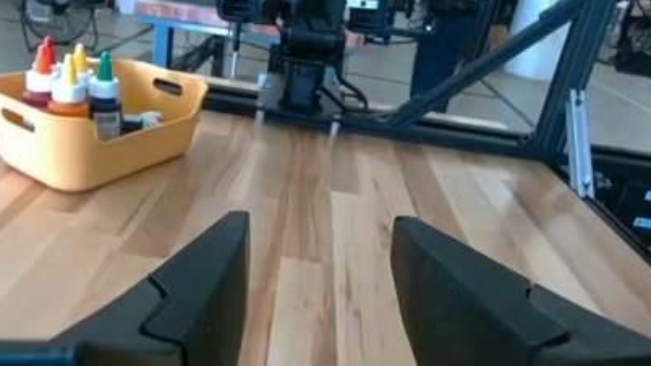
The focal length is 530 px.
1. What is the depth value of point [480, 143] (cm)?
About 74.8 cm.
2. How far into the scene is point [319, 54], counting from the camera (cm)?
About 72.3 cm.
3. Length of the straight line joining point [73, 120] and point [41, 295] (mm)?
About 155 mm.
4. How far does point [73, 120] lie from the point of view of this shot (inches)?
About 16.8 in.
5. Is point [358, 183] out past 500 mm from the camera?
Yes.
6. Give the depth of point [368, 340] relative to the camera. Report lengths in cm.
About 36.4 cm.
